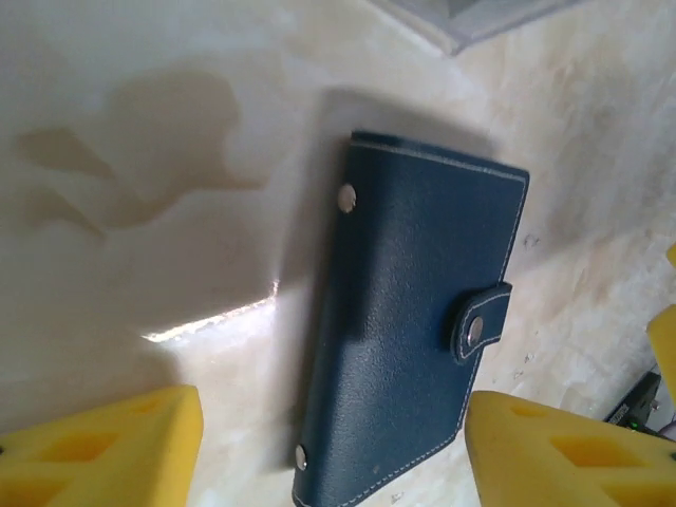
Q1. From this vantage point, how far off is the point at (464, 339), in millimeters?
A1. approx. 127 millimetres

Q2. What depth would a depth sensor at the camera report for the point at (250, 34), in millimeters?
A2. approx. 83 millimetres

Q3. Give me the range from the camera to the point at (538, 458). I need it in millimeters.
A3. approx. 63 millimetres

